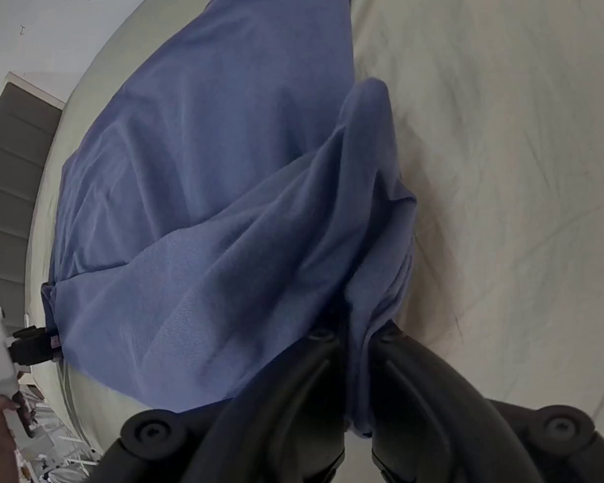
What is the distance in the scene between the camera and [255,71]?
0.539 ft

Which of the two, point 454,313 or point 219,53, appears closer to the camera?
point 454,313

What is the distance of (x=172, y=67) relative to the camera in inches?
7.94

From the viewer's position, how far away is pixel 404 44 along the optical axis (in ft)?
0.432

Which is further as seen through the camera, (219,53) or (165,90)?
(165,90)

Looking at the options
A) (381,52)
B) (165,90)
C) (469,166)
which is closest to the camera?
(469,166)

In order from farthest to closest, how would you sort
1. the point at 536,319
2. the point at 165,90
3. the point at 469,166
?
the point at 165,90, the point at 469,166, the point at 536,319

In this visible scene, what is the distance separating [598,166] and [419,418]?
13.5 centimetres

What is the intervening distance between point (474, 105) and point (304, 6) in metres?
0.143

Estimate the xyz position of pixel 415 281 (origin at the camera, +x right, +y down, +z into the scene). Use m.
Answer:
(0.050, 0.019, 0.118)

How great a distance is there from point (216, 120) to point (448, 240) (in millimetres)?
165

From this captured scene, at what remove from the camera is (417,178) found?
0.397 feet

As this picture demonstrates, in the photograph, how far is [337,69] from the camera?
14.7 cm

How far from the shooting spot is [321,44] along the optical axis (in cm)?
15.0

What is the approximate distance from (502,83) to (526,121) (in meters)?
0.026

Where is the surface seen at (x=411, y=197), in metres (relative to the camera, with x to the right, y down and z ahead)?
(0.046, -0.018, 0.111)

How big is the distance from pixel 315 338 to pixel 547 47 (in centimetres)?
19.2

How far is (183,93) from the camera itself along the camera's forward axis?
19.3 cm

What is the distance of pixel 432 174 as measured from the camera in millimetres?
118

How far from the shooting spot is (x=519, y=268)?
0.310ft

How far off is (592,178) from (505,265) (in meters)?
0.063

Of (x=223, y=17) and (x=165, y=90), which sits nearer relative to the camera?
(x=223, y=17)

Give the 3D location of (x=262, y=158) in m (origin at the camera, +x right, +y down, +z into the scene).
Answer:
(-0.025, -0.048, 0.160)
